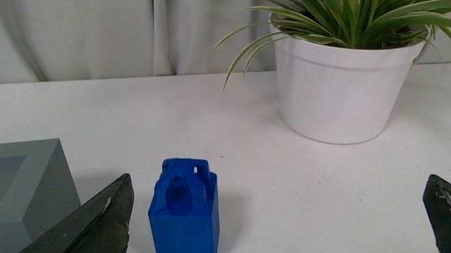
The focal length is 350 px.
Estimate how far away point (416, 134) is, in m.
0.448
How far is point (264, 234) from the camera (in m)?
0.315
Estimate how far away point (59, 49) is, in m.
0.554
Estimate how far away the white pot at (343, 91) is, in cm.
41.4
